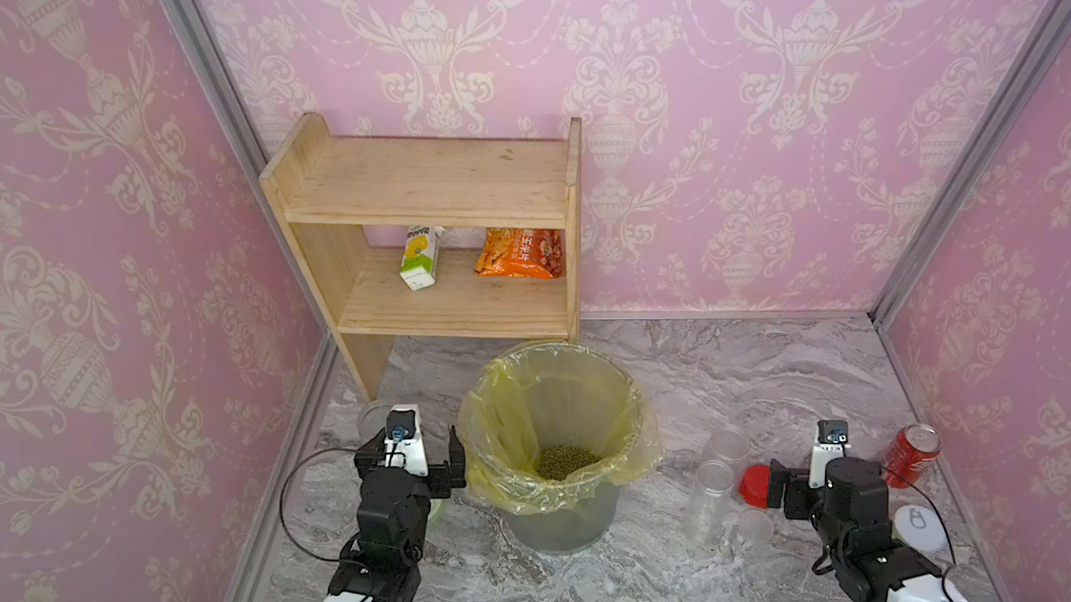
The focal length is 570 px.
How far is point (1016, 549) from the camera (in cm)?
89.6
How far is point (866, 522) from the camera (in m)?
0.644
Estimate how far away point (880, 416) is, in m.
1.069
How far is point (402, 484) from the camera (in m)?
0.635
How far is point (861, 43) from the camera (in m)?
0.838
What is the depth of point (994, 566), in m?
0.938
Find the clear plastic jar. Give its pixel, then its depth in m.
(754, 529), 0.921 m
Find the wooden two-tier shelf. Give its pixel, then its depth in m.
(400, 237), 0.992 m
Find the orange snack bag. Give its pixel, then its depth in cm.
(507, 253), 96.8 cm
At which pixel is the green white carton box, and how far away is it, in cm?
(418, 269), 94.1 cm
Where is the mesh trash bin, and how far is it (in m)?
(587, 528), 0.924 m
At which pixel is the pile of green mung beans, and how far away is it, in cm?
(558, 461), 98.1 cm
